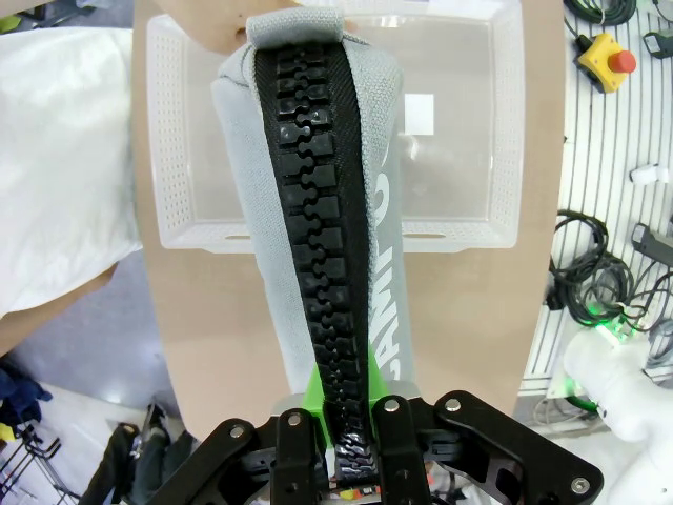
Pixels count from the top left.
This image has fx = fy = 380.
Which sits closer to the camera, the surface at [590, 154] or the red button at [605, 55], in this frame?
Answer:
The red button at [605, 55].
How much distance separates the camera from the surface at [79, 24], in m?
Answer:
1.19 m.
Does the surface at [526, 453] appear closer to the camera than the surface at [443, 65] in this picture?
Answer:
Yes.
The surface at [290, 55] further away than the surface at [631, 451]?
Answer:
No.
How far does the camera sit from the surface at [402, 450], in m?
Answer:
0.08 m.
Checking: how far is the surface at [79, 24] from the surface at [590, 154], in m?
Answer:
1.92 m.
